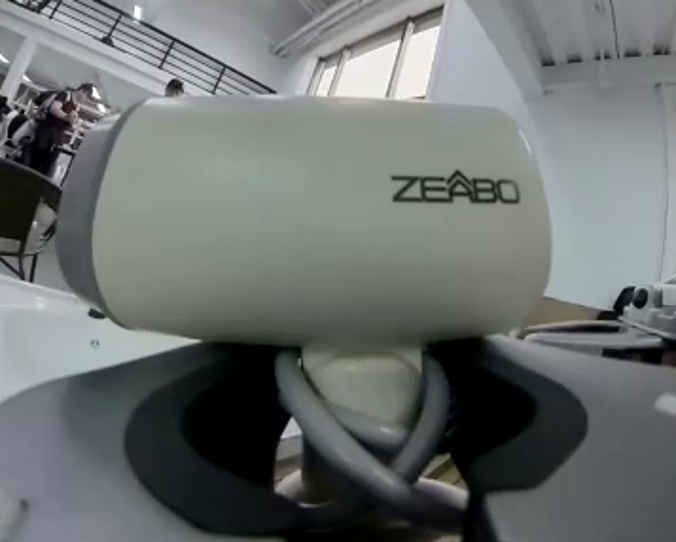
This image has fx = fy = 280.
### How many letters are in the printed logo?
There are five letters.

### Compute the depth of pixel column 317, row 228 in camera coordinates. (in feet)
0.2 ft

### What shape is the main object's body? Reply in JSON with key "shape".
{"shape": "rounded cylinder"}

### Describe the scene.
A cream hair dryer with a gray end and a ZEABO logo fills the center of the view, with a gray cord wrapped around its handle. Gray and black gripper parts are visible below it. Behind is a bright room with white walls, high windows, a railing and people at the upper left.

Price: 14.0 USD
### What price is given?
14.0 USD

